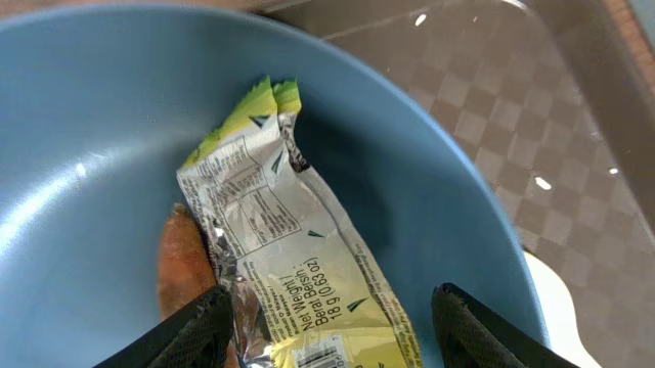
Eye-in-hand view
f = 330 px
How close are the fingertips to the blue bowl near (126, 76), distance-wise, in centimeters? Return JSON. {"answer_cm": 9.1}
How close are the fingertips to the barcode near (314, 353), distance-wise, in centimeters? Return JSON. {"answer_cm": 1.6}
